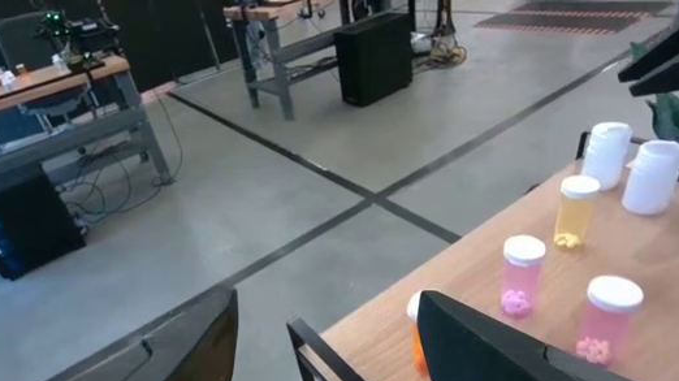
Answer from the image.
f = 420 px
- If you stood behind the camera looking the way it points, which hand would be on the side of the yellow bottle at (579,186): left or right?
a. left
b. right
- b
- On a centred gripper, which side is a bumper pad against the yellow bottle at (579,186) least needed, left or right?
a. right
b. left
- b
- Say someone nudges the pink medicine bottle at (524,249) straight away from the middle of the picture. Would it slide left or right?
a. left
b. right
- b
